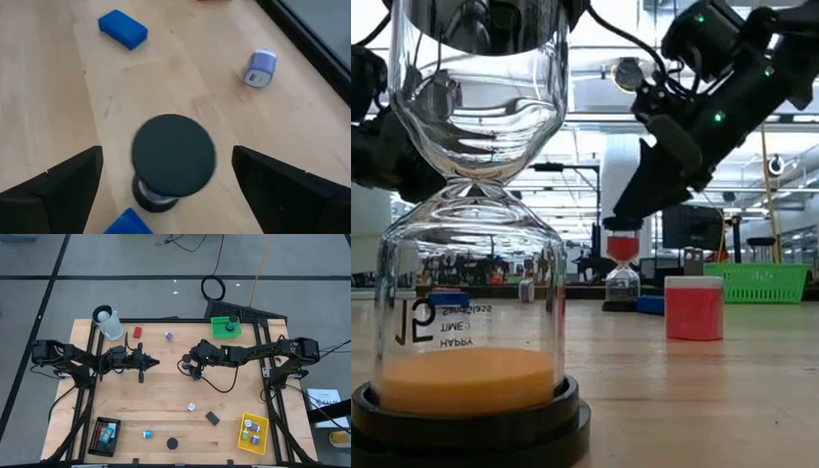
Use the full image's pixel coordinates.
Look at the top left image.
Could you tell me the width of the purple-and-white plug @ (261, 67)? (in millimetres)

29 millimetres.

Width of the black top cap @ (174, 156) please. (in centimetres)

4.2 centimetres.

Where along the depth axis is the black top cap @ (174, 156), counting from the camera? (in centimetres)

10.3 centimetres.

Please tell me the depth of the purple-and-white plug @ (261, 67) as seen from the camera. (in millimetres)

242 millimetres.

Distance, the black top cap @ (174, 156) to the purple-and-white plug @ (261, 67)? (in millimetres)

198 millimetres.

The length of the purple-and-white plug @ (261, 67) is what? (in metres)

0.045 metres.

